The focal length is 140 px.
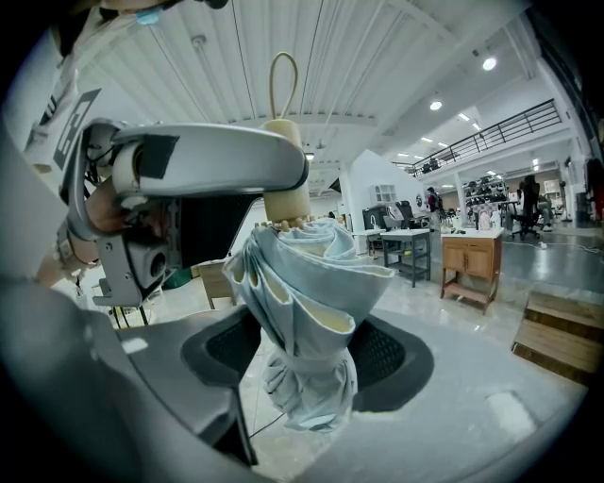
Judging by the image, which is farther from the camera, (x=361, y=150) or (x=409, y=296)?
(x=361, y=150)

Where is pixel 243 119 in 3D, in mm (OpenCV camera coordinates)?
(-909, -1780, 1709)

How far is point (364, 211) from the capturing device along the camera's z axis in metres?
3.37

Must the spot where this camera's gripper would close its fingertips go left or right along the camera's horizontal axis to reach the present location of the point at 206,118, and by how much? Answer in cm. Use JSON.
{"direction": "left", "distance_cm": 139.0}

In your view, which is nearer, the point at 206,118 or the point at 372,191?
the point at 206,118

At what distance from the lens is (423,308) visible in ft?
3.84

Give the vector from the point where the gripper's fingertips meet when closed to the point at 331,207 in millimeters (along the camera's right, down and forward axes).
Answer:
(1009, -1074, 4735)

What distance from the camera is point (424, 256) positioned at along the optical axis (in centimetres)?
164.4

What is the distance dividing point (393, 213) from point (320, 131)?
2.44 meters

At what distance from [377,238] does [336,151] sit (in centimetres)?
224.8

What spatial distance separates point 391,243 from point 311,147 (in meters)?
2.66

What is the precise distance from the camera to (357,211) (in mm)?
3528

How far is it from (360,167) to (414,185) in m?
2.51

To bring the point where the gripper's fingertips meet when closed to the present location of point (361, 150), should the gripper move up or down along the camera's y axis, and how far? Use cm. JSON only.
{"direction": "up", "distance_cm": 202.6}

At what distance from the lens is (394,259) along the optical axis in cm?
252.3

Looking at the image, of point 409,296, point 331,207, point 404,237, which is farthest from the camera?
point 331,207

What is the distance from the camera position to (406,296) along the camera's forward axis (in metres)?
1.48

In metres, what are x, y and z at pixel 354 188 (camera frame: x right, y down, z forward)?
(1.358, -1.273, 3.536)

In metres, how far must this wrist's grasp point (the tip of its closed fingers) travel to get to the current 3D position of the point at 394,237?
2.27

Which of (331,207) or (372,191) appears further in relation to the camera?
(331,207)

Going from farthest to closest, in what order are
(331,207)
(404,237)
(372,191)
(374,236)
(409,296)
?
(331,207) → (372,191) → (374,236) → (404,237) → (409,296)

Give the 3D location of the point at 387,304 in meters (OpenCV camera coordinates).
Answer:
(1.006, 0.810, 1.459)

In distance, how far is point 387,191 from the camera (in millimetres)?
4234

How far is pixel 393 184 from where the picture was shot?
426.6 centimetres

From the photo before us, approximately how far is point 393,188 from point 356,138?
2.68m

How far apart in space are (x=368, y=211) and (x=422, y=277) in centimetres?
189.3

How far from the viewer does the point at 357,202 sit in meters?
3.54
